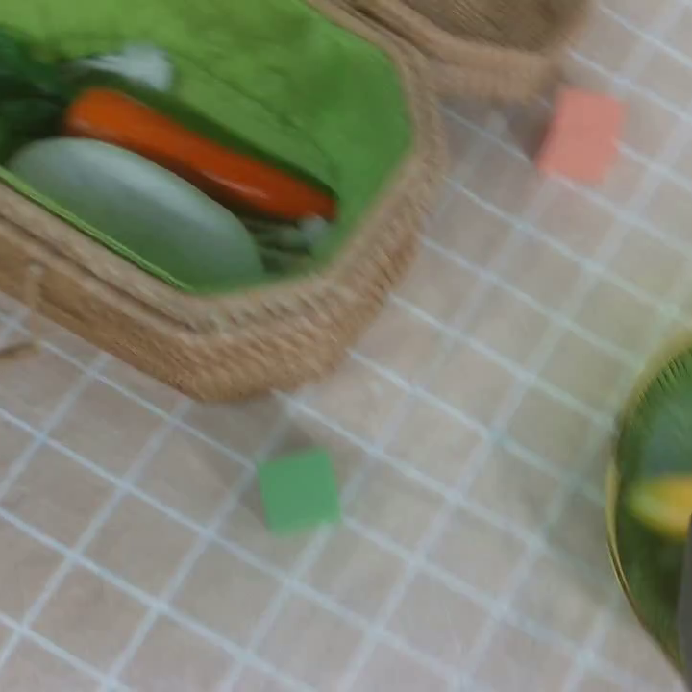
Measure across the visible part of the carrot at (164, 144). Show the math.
True span ≈ 13.7 cm
Endpoints: (71, 104), (332, 218)
Span in pixels = √((332 − 71)² + (218 − 104)²) = 285 px
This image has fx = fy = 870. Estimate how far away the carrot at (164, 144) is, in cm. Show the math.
Distance = focal length × true span ÷ span in pixels = 870 × 13.7 ÷ 285 = 41.8 cm
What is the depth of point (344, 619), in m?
0.423
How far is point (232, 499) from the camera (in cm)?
43.3
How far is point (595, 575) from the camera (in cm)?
44.3
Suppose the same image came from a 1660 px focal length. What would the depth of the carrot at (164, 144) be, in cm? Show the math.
Distance = focal length × true span ÷ span in pixels = 1660 × 13.7 ÷ 285 = 79.8 cm
